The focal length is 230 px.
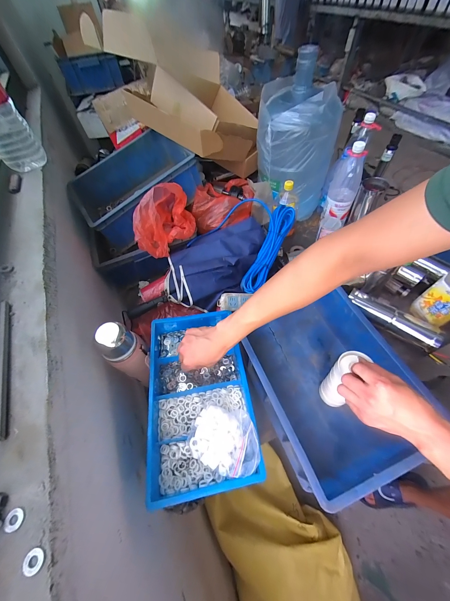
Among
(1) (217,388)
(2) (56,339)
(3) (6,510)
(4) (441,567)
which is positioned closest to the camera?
(3) (6,510)

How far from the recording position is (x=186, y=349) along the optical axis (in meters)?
0.456

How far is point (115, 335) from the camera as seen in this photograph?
1.467 ft

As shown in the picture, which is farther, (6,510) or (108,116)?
(108,116)

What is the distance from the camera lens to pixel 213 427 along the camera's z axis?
0.436 metres

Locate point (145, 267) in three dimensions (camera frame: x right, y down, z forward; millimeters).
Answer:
(-282, -116, 804)

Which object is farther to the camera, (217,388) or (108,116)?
(108,116)

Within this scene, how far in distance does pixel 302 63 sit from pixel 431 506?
149.6 cm

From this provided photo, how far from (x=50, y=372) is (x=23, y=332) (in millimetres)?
91

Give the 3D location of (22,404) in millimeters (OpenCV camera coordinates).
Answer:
(-262, 135, 294)

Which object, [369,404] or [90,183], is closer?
[369,404]

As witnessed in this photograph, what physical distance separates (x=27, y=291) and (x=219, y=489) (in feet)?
1.545

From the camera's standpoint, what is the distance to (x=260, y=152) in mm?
853

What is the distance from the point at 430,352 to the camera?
23.74 inches

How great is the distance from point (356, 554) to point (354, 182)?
1364mm

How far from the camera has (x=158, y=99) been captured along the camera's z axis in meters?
0.835

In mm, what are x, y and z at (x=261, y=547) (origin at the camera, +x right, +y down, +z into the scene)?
(109, 738, 682)

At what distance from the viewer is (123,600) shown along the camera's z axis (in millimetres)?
284

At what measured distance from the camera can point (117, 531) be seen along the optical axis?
0.327 meters

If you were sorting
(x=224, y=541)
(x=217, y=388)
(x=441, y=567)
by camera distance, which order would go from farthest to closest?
(x=441, y=567) → (x=224, y=541) → (x=217, y=388)

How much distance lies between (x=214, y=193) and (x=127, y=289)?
494 mm

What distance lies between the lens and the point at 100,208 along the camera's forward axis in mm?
918

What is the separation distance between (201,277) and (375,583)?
49.72 inches
